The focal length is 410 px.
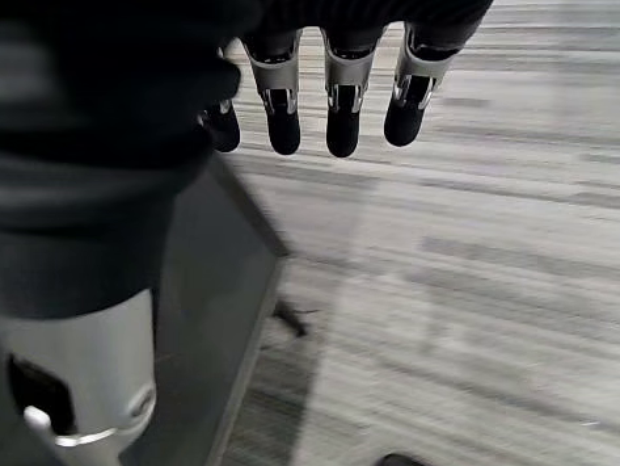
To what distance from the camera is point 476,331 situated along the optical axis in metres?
0.623

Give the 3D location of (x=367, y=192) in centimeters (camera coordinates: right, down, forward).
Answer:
(11.0, -7.7, 78.6)

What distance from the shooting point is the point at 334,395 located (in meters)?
0.632

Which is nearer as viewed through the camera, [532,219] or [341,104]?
[341,104]

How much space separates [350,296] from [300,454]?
25.7cm

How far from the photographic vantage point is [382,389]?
0.620m

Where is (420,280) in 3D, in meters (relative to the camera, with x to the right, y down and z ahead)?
(0.183, 0.079, 0.683)

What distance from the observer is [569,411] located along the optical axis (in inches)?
21.54

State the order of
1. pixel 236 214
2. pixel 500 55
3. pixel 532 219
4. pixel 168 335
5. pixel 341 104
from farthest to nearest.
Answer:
pixel 500 55
pixel 532 219
pixel 236 214
pixel 168 335
pixel 341 104

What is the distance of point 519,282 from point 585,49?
505mm

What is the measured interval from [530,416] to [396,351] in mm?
195

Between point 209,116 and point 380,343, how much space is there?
1.872ft

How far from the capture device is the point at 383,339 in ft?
2.146

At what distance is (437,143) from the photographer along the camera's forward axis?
0.795m

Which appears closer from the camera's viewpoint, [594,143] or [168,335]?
[168,335]

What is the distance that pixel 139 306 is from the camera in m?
0.075

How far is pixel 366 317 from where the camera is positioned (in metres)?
0.677
